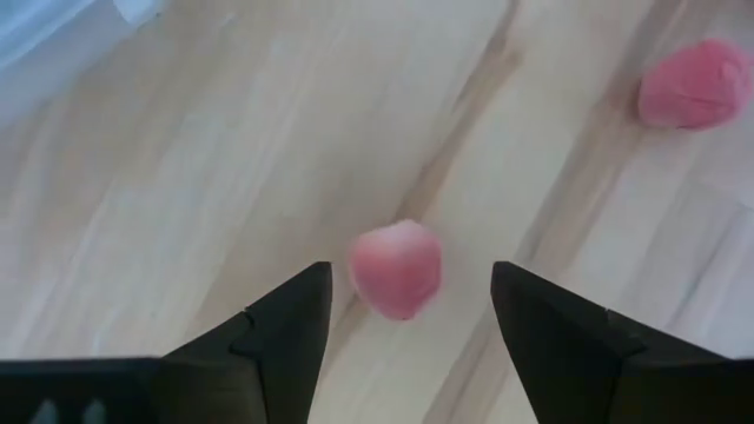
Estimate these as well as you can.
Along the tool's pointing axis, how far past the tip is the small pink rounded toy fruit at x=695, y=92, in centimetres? about 3.2 centimetres
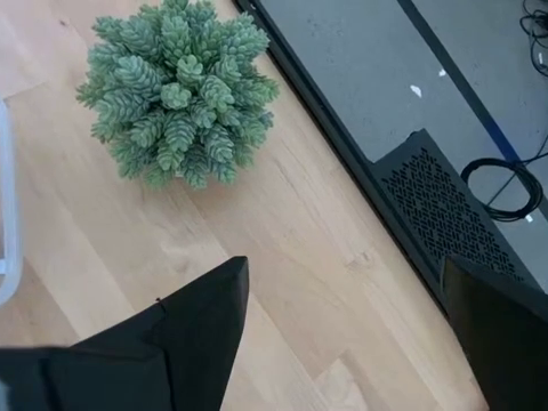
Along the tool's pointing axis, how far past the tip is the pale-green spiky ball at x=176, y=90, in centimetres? about 15.8 centimetres
